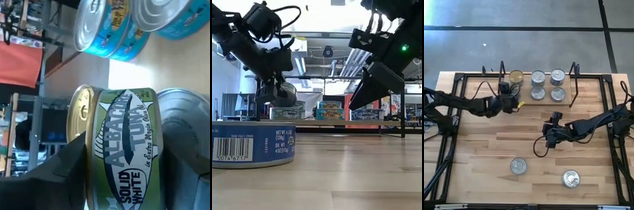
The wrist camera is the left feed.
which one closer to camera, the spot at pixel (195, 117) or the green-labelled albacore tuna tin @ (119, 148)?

green-labelled albacore tuna tin @ (119, 148)

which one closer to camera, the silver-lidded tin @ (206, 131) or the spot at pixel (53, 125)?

silver-lidded tin @ (206, 131)

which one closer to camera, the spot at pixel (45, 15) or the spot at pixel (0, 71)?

spot at pixel (45, 15)

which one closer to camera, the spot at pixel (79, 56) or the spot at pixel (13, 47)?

spot at pixel (79, 56)

